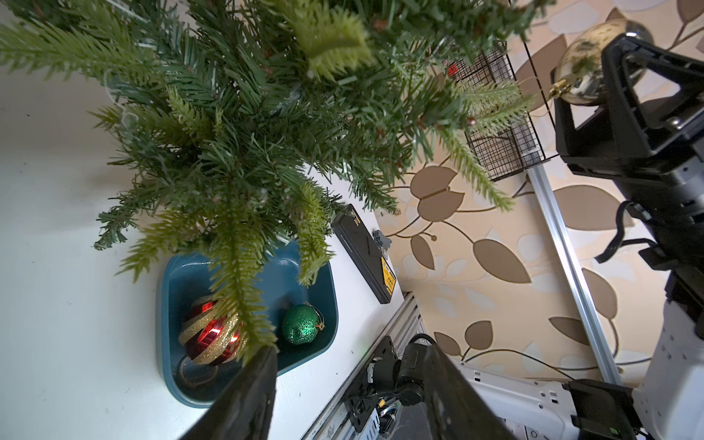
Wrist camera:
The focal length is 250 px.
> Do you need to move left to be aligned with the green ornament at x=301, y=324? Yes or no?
Yes
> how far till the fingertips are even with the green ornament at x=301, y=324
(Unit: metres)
0.198 metres
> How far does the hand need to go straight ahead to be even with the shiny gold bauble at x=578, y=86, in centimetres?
17.6 centimetres
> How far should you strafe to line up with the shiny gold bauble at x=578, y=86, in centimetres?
19.7 centimetres right
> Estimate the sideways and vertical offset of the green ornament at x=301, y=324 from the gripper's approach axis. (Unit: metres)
0.073 metres left and 0.209 metres down
